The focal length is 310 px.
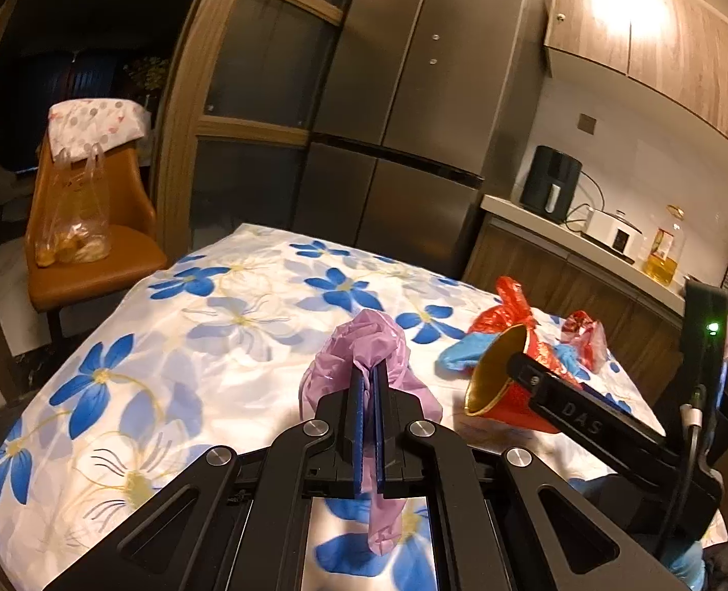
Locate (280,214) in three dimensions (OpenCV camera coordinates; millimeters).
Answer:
(-373, -357, 1318)

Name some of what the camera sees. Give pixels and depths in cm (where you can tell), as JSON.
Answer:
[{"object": "crumpled purple plastic bag", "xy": [367, 339], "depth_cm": 12.7}, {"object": "clear bag", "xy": [74, 217]}]

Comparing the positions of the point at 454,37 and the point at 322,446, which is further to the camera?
the point at 454,37

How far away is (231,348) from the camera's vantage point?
23.3 cm

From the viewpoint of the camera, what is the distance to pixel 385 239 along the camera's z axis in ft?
3.48

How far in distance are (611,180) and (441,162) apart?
37.37 inches

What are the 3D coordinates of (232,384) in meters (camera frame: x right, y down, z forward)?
(-0.093, 0.063, 0.201)

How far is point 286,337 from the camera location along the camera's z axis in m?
0.27

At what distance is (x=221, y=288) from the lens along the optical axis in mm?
308

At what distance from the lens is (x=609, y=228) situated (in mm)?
887

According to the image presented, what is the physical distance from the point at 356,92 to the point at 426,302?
939 mm

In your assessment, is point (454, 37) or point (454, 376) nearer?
point (454, 376)

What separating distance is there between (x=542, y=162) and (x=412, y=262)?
0.72m

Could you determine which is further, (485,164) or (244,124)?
(244,124)

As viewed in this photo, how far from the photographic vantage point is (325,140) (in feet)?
3.67

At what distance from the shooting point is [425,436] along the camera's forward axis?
7.6cm

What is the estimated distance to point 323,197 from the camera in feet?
3.85
